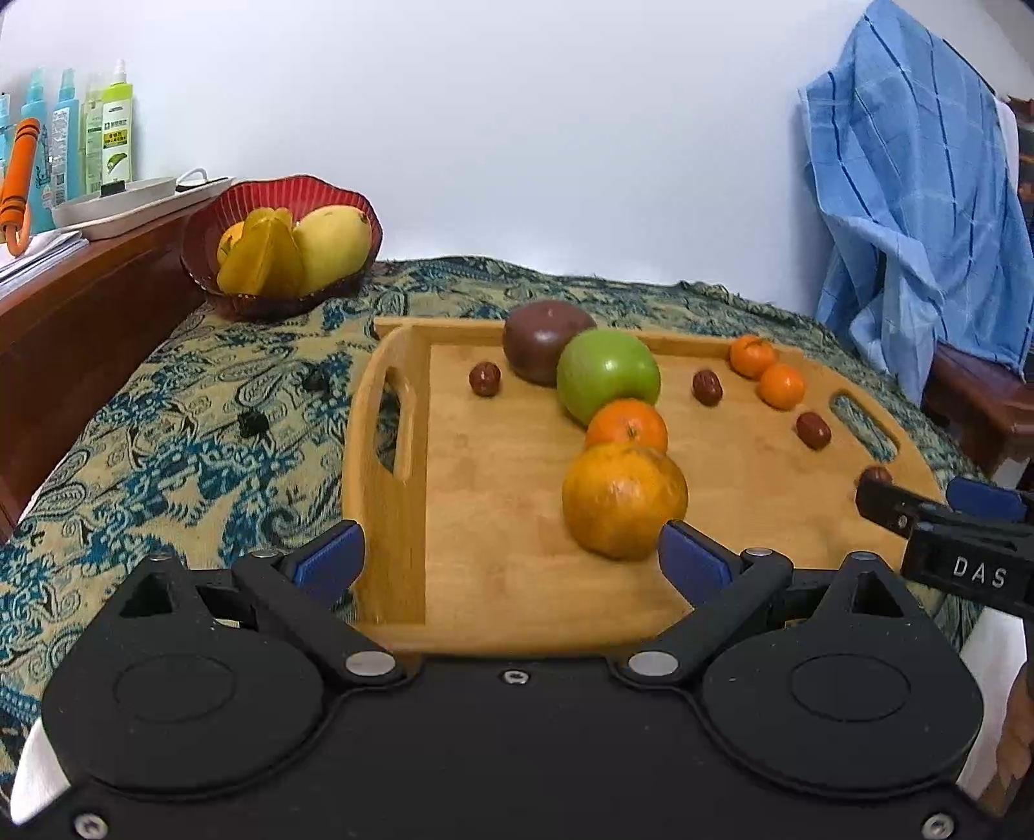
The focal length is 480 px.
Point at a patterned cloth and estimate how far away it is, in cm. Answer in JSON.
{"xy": [163, 470], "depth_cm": 22.2}
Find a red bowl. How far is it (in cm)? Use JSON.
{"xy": [299, 194], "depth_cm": 49.5}
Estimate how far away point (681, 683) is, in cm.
5.6
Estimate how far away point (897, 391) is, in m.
0.458
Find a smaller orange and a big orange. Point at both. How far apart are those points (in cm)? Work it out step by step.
Smaller orange: pixel (622, 421), depth ≈ 22.8 cm
Big orange: pixel (622, 491), depth ≈ 17.7 cm
Gap in the image plane ≈ 2.7 cm
Depth gap = 22.8 - 17.7 = 5.1 cm
Total distance = √(gap in the image plane² + depth gap²) = √(2.7² + 5.1²) = 5.8 cm
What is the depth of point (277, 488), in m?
0.220
